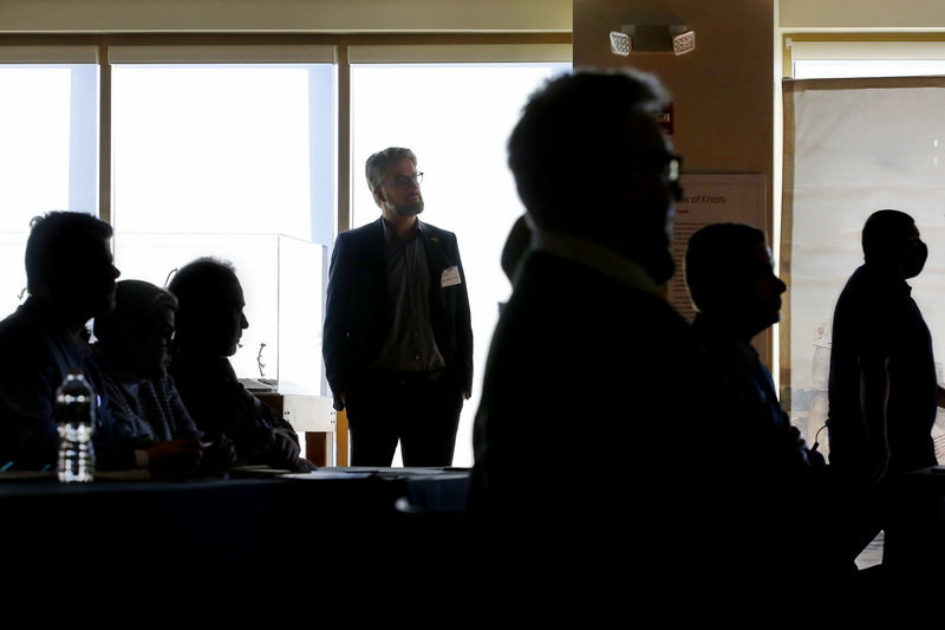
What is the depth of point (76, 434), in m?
4.926
